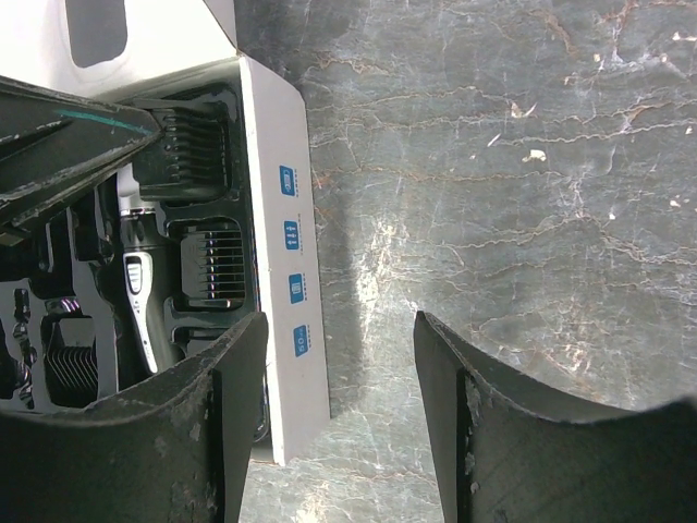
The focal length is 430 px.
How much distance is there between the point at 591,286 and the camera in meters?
0.21

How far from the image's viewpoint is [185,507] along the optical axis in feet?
0.24

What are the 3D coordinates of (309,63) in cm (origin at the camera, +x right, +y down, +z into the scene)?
(-2.3, -12.2, 26.1)

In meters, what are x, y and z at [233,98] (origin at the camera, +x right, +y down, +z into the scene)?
(-0.058, -0.085, 0.219)

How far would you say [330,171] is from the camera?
25.9cm

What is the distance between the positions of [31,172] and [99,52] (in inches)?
4.11

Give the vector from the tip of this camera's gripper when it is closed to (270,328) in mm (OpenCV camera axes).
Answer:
(-35, 12, 60)

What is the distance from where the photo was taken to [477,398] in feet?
0.27

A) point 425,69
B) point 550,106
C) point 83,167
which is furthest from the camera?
point 425,69

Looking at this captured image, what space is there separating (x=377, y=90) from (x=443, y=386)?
191 mm

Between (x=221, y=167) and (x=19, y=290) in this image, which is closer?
(x=221, y=167)

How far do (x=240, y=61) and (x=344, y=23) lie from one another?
8.0 centimetres

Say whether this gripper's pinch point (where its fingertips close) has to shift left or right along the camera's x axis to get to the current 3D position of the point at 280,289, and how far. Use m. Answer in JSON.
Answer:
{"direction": "left", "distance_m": 0.032}

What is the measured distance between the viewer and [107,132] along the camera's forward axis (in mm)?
194

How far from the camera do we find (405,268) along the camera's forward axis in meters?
0.24

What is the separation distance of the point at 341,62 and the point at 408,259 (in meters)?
0.12

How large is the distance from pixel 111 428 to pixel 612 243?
0.22m

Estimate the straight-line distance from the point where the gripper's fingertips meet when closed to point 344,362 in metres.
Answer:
0.12

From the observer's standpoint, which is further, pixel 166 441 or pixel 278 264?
pixel 278 264

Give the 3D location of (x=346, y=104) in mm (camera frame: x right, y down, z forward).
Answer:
(0, -94, 253)

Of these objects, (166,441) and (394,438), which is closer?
(166,441)

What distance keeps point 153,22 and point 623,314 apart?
0.28 meters

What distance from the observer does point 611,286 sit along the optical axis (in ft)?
0.68

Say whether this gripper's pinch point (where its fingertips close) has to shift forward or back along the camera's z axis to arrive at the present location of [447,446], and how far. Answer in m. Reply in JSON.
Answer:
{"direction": "back", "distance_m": 0.044}

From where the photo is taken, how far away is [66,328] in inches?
11.18

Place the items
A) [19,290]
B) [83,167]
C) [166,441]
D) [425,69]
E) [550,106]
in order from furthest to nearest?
[19,290], [425,69], [550,106], [83,167], [166,441]

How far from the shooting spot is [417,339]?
0.467 feet
